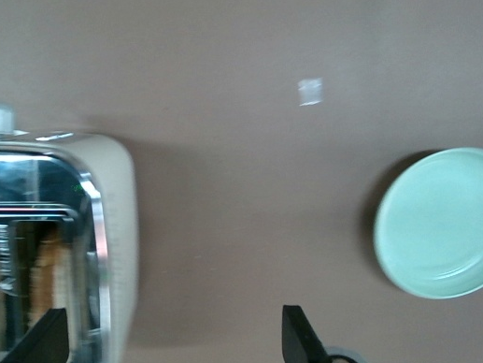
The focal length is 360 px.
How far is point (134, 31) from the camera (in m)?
0.416
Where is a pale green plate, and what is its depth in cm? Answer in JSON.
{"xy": [434, 232], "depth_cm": 47.2}
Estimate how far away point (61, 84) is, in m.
0.422
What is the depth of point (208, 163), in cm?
44.8
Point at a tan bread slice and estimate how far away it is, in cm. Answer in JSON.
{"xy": [52, 268], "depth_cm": 27.8}
